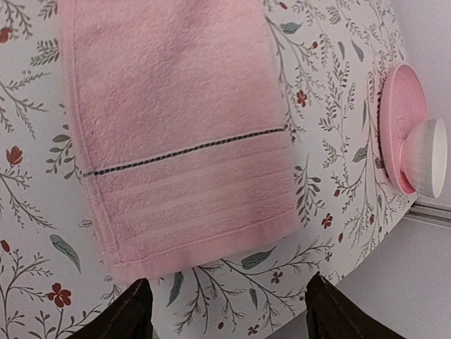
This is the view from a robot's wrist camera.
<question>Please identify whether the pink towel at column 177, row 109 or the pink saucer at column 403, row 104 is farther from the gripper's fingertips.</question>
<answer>pink saucer</answer>
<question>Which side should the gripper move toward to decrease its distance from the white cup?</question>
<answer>right</answer>
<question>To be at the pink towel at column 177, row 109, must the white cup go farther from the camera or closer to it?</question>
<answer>closer</answer>
